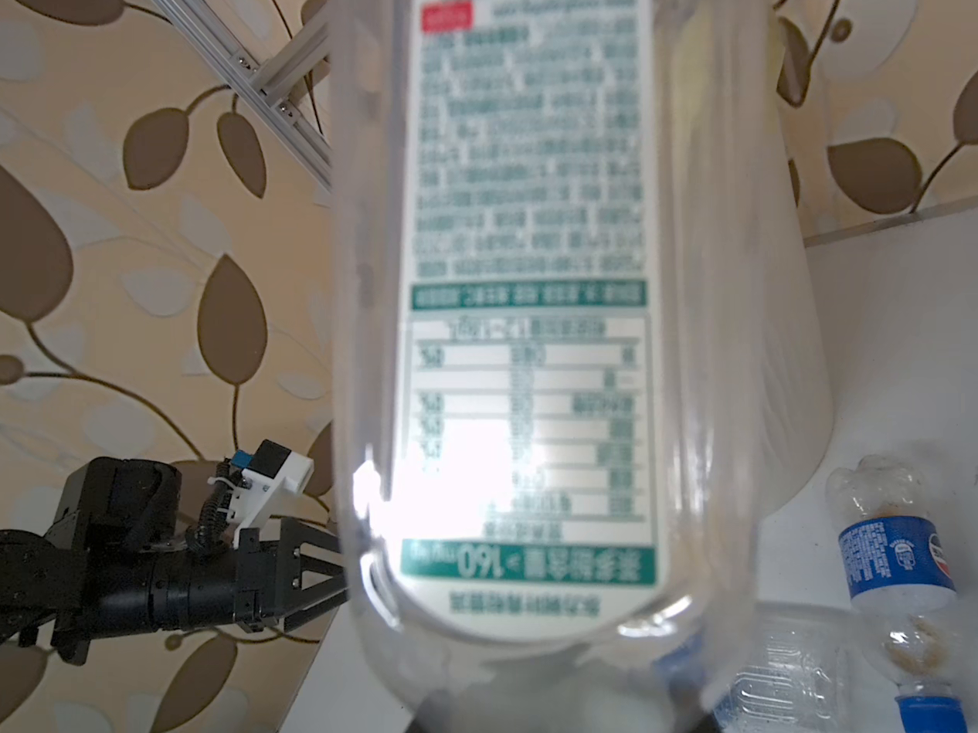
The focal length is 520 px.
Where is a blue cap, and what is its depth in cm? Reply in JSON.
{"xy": [935, 721], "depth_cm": 28.4}
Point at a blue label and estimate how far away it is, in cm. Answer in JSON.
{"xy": [893, 550], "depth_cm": 31.4}
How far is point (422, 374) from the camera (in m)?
0.073
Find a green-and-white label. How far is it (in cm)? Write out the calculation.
Position in the image: (522, 524)
Endpoints: (401, 305), (655, 305)
Size in pixels = 655 - 401 = 254 px
Actual size: about 3.5 cm
Depth = focal length * actual size / size in pixels = 520 * 3.5 / 254 = 7.2 cm
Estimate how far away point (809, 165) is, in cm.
52.9
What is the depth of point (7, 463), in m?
0.512
